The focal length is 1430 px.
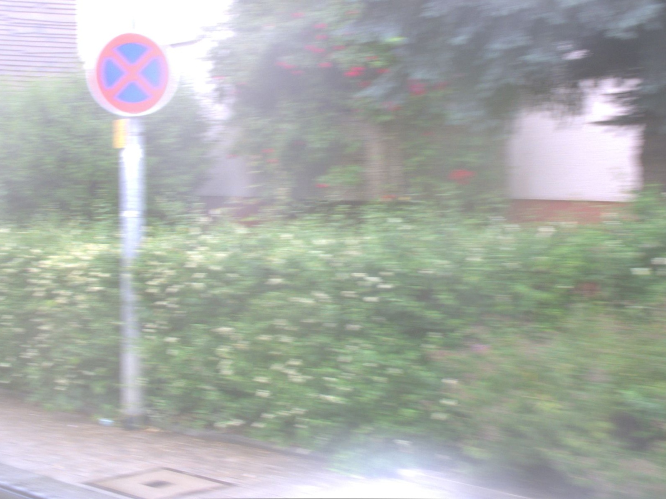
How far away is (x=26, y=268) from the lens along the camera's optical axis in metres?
11.6

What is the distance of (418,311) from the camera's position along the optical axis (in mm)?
7649

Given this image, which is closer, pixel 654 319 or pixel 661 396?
pixel 661 396

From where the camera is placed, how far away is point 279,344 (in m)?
8.72

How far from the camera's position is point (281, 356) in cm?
882

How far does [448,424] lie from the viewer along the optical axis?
767cm

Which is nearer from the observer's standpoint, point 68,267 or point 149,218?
point 68,267

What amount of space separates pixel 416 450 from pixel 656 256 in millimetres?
1687

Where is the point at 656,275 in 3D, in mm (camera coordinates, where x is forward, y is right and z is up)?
(7551, 1706, -139)

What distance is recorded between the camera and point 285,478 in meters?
8.28

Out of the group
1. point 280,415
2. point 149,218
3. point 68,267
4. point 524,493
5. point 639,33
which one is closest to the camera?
point 524,493

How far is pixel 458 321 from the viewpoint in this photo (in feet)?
25.0

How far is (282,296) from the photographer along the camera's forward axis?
8847 millimetres

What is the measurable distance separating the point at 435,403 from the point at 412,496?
51cm

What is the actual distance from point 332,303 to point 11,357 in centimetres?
464

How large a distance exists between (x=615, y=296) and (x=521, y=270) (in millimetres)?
500

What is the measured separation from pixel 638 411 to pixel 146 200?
12971 mm

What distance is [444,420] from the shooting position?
7.75 meters

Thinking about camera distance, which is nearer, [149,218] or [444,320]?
[444,320]

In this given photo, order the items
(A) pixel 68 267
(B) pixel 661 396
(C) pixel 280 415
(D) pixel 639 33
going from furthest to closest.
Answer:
1. (A) pixel 68 267
2. (C) pixel 280 415
3. (D) pixel 639 33
4. (B) pixel 661 396

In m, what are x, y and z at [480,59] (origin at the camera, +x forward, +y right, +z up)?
(9.99, 1.04, 1.32)

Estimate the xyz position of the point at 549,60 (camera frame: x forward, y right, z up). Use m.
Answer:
(9.12, 1.38, 1.20)

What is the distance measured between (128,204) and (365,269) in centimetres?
1123
